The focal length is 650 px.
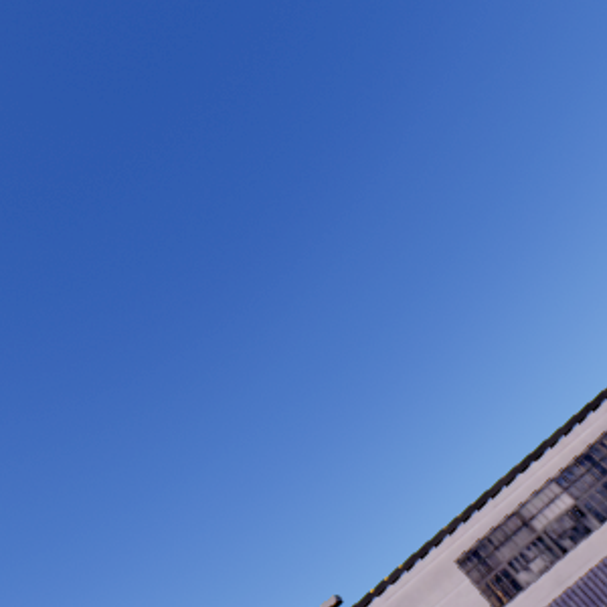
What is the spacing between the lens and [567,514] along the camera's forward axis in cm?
1895

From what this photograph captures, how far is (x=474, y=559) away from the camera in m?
19.2

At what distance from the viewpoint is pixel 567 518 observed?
18.9 meters

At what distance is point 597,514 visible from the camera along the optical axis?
18.7m

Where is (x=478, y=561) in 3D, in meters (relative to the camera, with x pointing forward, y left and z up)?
(19.17, -4.26, -6.72)

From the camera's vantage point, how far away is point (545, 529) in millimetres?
18983

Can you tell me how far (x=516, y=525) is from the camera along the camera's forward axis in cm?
1922

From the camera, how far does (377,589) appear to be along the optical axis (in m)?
19.4

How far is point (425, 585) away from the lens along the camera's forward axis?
1923 cm

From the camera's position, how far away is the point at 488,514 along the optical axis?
19.4m
